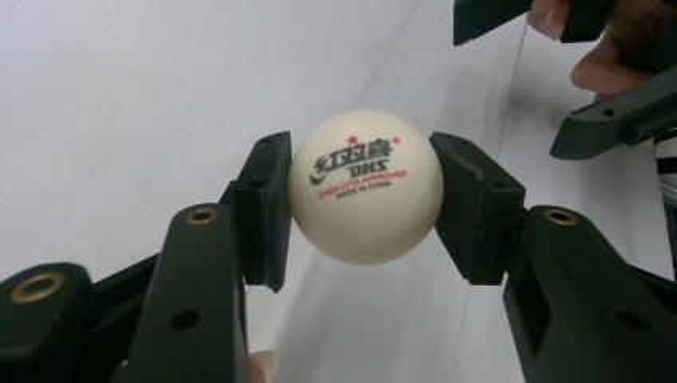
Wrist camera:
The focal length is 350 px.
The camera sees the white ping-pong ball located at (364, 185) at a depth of 7.1 cm.
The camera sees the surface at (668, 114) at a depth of 11.2 cm.
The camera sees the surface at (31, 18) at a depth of 20.8 cm.
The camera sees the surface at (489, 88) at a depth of 25.2 cm.
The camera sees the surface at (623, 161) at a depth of 23.4 cm.
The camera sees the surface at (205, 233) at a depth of 6.9 cm.
